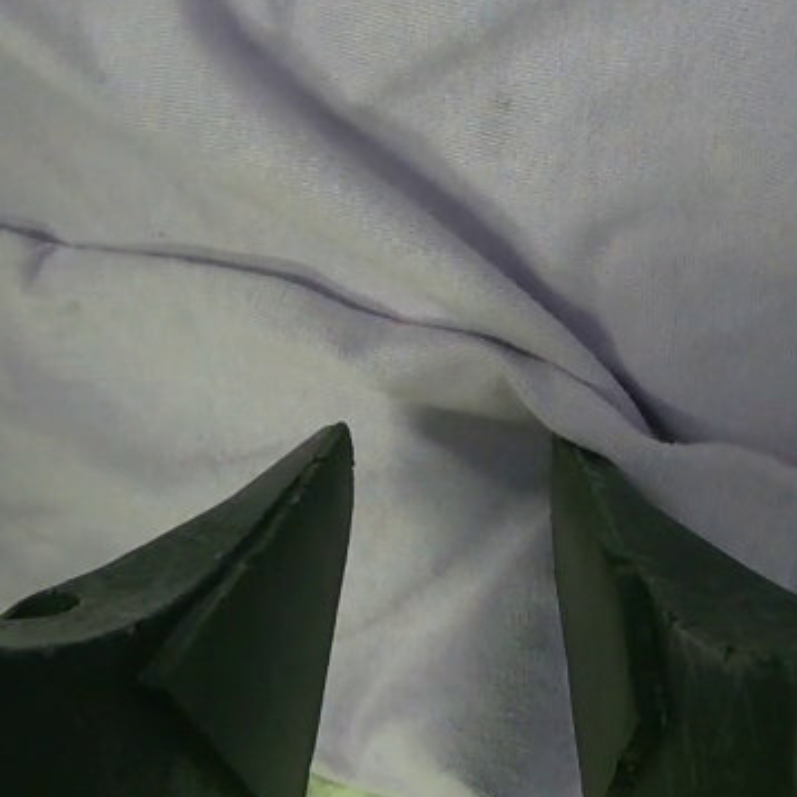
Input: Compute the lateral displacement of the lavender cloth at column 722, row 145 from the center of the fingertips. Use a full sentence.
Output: Relative to the jaws, the side-to-side position of the lavender cloth at column 722, row 145 is 39 millimeters to the right.
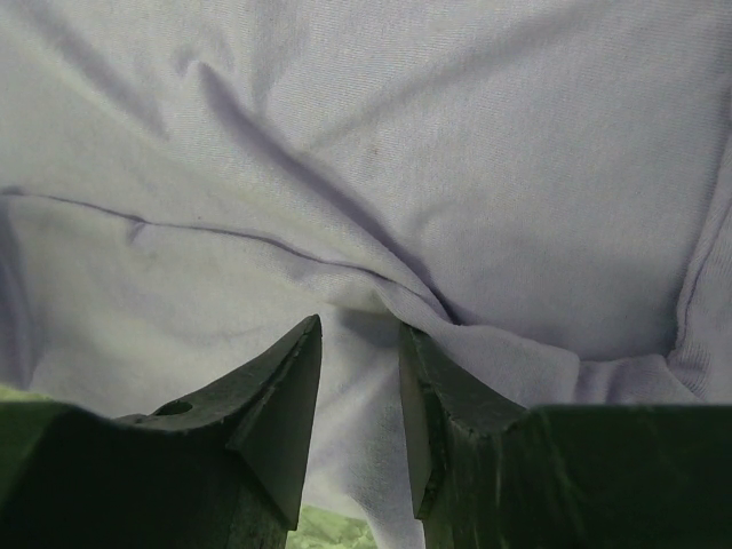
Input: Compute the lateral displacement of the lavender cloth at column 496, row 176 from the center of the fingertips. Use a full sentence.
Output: Relative to the jaws, the side-to-side position of the lavender cloth at column 496, row 176 is 40 millimeters to the right.
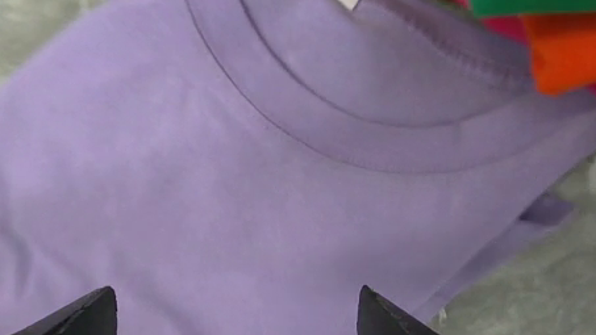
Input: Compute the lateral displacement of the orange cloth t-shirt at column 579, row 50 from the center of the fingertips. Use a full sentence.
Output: Relative to the jaws, the side-to-side position of the orange cloth t-shirt at column 579, row 50 is 98 millimeters to the right.
